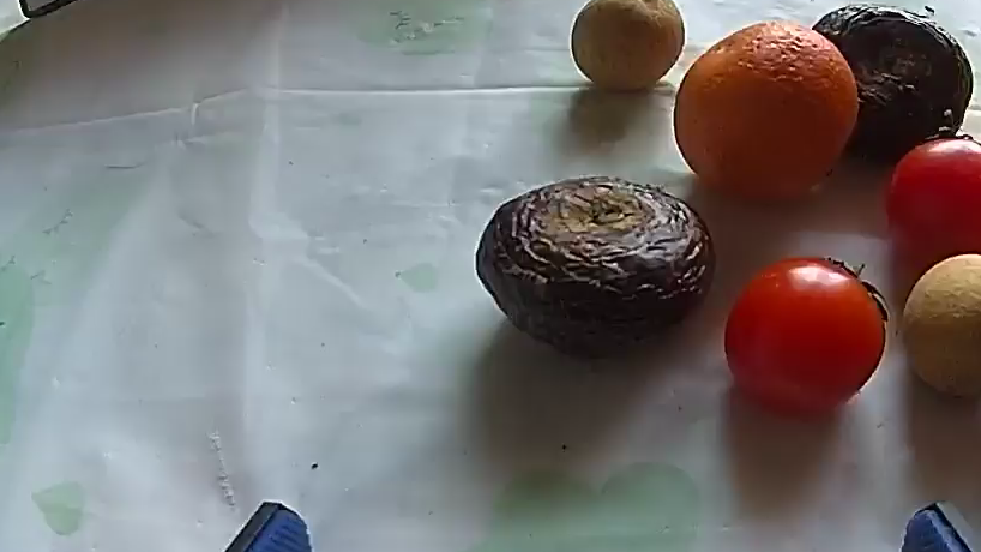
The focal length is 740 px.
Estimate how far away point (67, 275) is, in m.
0.15
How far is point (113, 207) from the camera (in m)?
0.16
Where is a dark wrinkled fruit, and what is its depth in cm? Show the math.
Pixel: (591, 265)
Endpoints: (494, 297), (705, 226)
Size in pixels = sqrt((705 - 494)**2 + (297 - 226)**2) = 223 px
Real size ~ 3.9 cm
Distance from the camera = focal length * real size / size in pixels = 740 * 3.9 / 223 = 12.9 cm
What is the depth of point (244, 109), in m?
0.18
